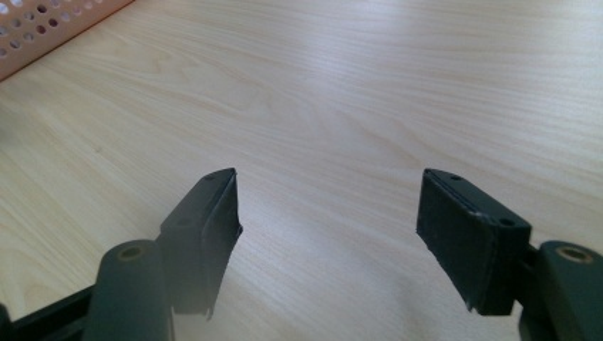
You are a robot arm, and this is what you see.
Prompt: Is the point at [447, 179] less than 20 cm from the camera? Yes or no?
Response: Yes.

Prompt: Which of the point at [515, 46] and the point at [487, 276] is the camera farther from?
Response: The point at [515, 46].

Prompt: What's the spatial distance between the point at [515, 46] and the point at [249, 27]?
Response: 23 cm.

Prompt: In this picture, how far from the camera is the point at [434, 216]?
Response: 9 cm.

